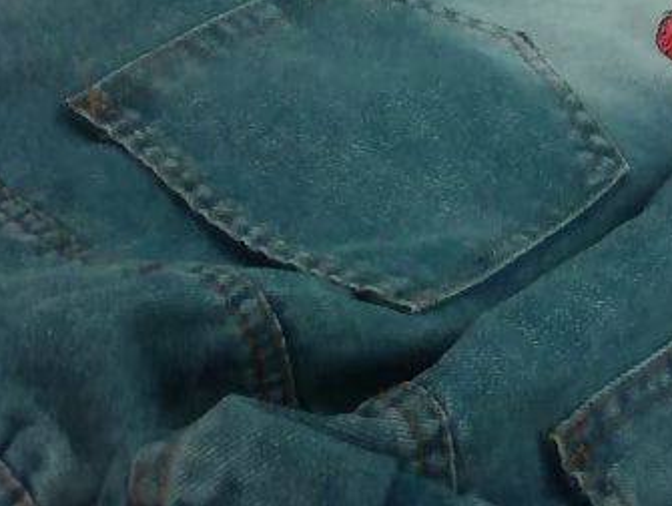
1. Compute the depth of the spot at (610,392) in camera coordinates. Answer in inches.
Around 11.3 in.
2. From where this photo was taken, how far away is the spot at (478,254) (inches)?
It's 12.1 in away.
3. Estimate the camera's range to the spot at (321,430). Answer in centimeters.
I'd estimate 24.8 cm.
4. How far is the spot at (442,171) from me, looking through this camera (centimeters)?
Estimated at 33.6 cm.
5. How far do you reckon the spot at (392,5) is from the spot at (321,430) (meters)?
Looks like 0.175 m.
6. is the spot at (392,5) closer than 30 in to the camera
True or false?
true
